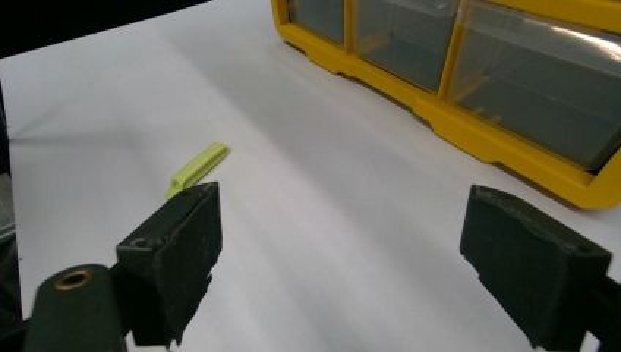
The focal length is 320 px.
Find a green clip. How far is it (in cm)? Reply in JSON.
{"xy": [196, 170], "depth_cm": 25.7}
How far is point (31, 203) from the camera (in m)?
0.265
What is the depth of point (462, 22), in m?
0.213
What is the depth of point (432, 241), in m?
0.205
